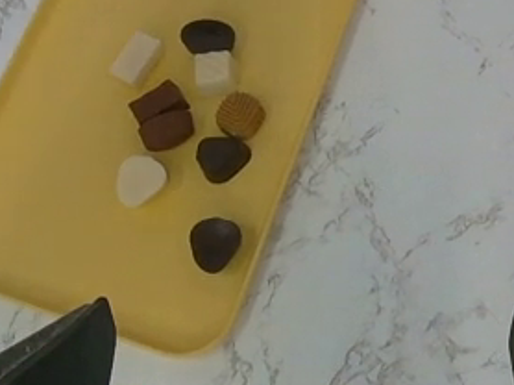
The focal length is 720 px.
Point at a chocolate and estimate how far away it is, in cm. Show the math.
Position in the image: (215, 239)
Edges: (195, 261), (234, 222)
Size in pixels = √((234 − 195)² + (261 − 222)²) = 55 px
Real size ≈ 3.3 cm
Depth = focal length × real size ÷ size in pixels = 720 × 3.3 ÷ 55 = 43.2 cm
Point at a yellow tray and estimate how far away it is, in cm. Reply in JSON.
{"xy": [30, 224], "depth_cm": 47.3}
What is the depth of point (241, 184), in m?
0.46
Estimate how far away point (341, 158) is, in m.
0.46
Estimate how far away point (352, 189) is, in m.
0.46
